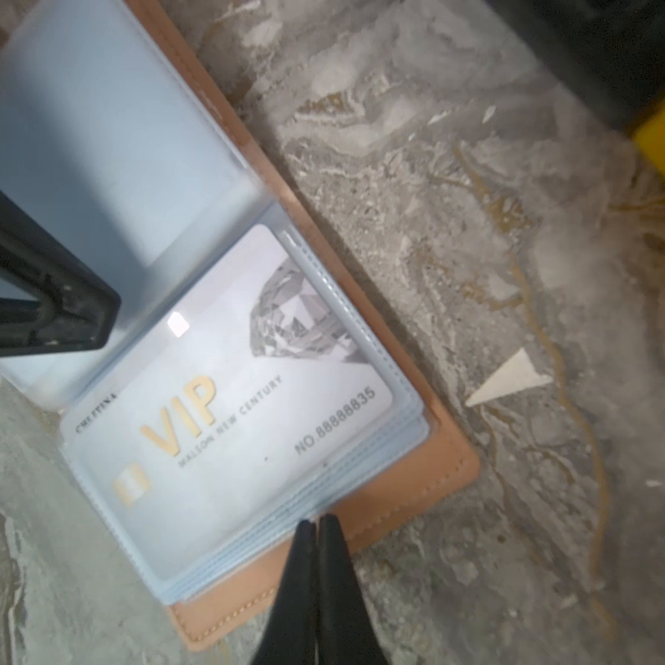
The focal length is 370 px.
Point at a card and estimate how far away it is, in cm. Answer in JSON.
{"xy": [247, 391], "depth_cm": 10.0}
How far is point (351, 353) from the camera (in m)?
0.093
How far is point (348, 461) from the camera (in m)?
0.095
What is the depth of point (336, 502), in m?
0.099
